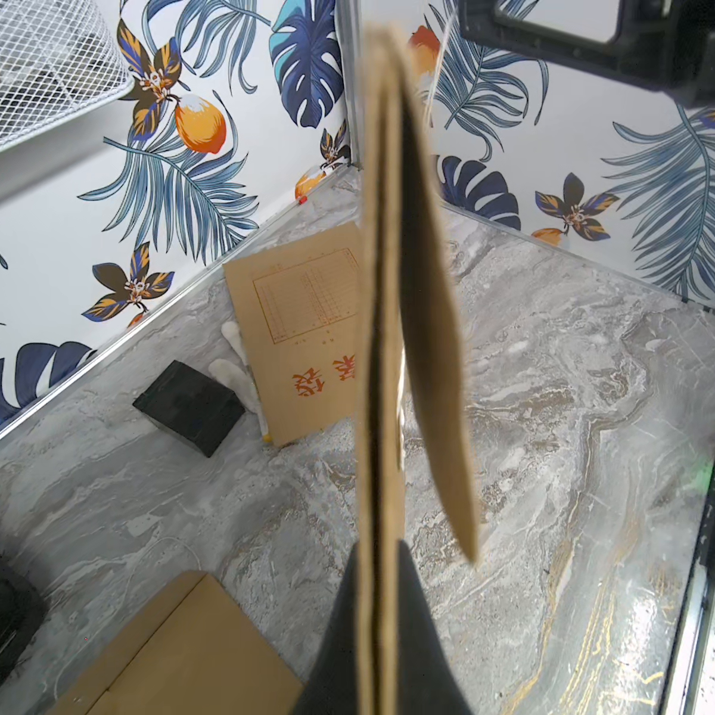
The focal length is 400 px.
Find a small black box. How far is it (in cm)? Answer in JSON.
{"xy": [184, 400], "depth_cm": 47.0}
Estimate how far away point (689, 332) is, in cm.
55.5
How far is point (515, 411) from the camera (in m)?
0.496
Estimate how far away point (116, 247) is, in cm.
54.0
